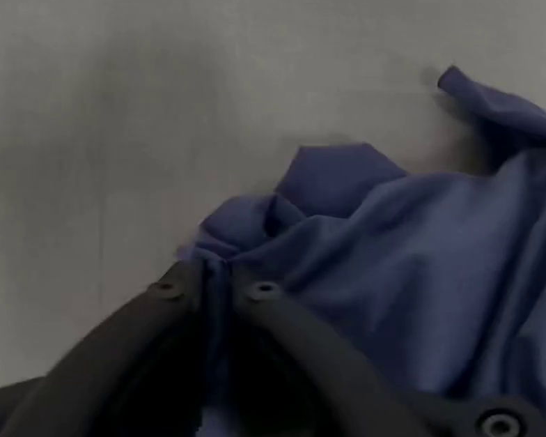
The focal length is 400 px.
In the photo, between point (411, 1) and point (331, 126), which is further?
point (411, 1)

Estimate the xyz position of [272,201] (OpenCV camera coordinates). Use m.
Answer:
(0.000, -0.006, 0.129)

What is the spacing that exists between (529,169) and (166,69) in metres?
0.16

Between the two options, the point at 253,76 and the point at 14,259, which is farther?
the point at 253,76

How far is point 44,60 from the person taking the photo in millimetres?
114

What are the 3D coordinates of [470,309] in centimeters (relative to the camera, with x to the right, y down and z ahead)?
(7.5, 3.9, 14.2)

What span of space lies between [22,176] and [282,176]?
3.41 inches

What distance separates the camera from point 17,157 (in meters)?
0.11

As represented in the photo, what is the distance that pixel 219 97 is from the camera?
13.4cm

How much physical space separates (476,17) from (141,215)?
0.21 meters

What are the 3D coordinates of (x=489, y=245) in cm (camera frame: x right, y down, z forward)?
(8.6, 1.6, 14.7)

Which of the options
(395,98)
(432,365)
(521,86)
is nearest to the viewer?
(432,365)

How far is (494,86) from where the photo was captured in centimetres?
18.7

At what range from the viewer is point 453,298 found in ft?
0.46

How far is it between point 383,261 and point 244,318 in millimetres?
60

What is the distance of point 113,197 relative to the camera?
0.385 ft

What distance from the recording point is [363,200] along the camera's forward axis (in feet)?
0.44

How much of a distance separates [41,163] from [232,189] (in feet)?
0.21

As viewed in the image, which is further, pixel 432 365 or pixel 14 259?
pixel 432 365

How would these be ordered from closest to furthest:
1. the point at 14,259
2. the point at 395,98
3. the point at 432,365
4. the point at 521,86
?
the point at 14,259 < the point at 432,365 < the point at 395,98 < the point at 521,86

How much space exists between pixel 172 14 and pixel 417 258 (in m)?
0.13

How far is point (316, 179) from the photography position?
0.14 m

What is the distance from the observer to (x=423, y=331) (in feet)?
0.43
